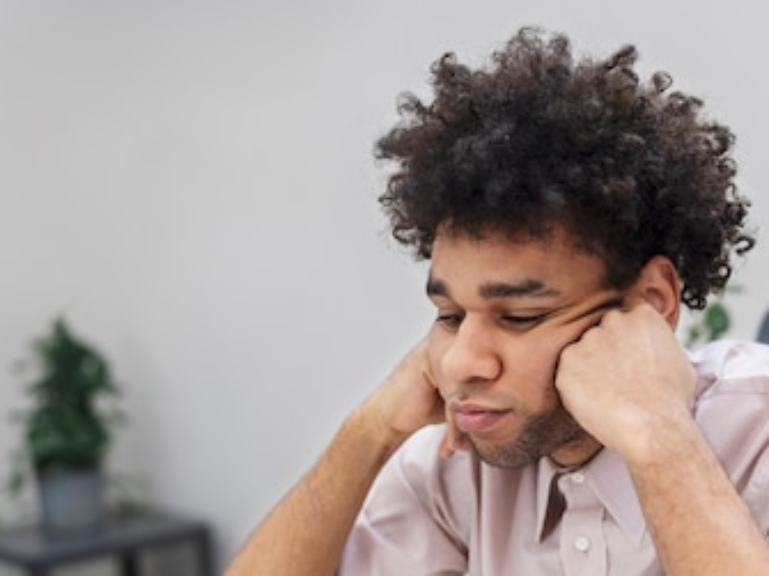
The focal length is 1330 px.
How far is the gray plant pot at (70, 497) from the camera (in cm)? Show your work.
Endpoints: (39, 501), (104, 501)
Actual size: about 15.7 cm
Size in the image = 104 - 39 = 65 px
Depth = focal length * actual size / size in the image = 1330 * 15.7 / 65 = 321.2 cm
